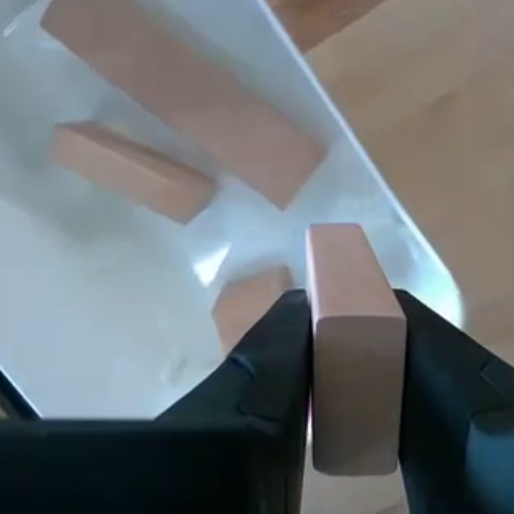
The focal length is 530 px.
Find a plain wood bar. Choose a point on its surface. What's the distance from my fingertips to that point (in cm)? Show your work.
Where the fingertips would meet: at (348, 319), depth ≈ 11.0 cm
Plain wood bar: at (349, 338), depth ≈ 8.0 cm
Forward = object depth - fingertip depth = 8.0 - 11.0 = -3.0 cm
Right of the fingertips ≈ -0.3 cm
Down from the fingertips ≈ -0.2 cm
Total distance = √(forward² + right² + down²) = √((-3.0)² + (-0.3)² + (-0.2)²) = 3.0 cm
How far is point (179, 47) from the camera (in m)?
0.214
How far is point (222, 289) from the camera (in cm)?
23.9
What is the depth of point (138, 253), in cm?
24.2
